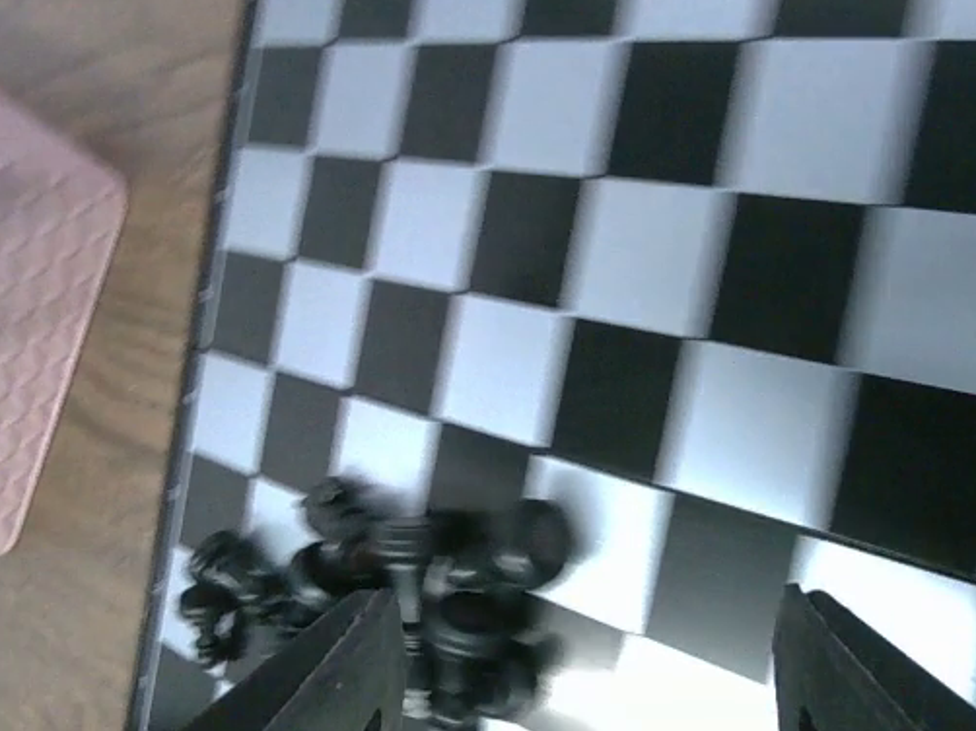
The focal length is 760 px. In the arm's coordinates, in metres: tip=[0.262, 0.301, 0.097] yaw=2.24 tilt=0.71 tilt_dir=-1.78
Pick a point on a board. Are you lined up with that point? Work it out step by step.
Board: pixel (774, 187)
Going straight down, the gripper lands at: (746, 556)
Offset right in the image ≈ 0.008 m
Offset up in the image ≈ 0.074 m
Image right, in the arm's axes = (cos(yaw), sin(yaw)) = (cos(2.24), sin(2.24)) = (-0.620, 0.784)
Image up, in the arm's axes = (-sin(yaw), cos(yaw)) = (-0.784, -0.620)
Move = offset right × image right + offset up × image up = 0.008 × (-0.620, 0.784) + 0.074 × (-0.784, -0.620) = (-0.063, -0.040) m
New position = tip + move = (0.262, 0.301) + (-0.063, -0.040) = (0.199, 0.261) m
Length of the move = √((-0.063)² + (-0.040)²) = 0.075 m
Lined up (within 0.02 m)? 0.075 ≥ 0.02, so no
